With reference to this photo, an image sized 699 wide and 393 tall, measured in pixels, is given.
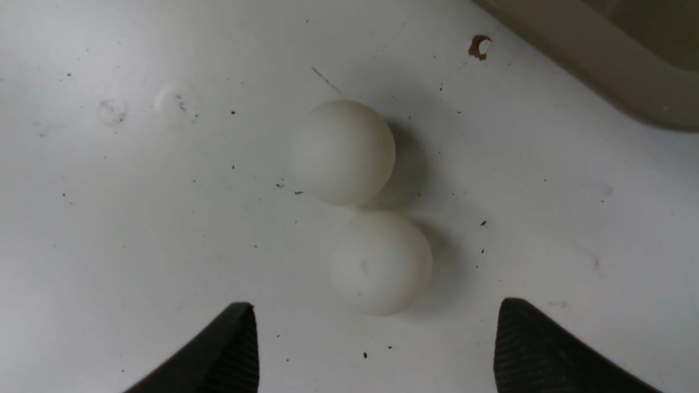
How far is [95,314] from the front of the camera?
0.22 m

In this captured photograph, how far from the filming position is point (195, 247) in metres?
0.22

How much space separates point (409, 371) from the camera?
0.22 metres

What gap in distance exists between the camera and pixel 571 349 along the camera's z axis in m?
0.09

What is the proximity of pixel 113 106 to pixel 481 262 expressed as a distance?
0.17 m

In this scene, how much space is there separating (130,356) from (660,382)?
0.23 m

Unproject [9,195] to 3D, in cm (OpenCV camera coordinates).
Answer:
(-14.5, 0.0, 22.1)

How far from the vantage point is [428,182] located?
0.22 m

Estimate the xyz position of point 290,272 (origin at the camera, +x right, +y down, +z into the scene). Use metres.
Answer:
(-0.025, 0.033, 0.218)

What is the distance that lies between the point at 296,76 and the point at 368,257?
86 mm

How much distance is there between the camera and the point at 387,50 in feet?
0.70

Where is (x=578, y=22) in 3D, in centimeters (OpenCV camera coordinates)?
(5.5, -4.2, 12.3)

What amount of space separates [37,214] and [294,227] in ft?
0.36

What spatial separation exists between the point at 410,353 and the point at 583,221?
0.09 metres

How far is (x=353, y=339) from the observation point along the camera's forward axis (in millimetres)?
218

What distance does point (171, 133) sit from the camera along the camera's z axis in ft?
0.72

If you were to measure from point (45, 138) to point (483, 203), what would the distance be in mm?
188

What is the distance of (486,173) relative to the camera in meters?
0.21
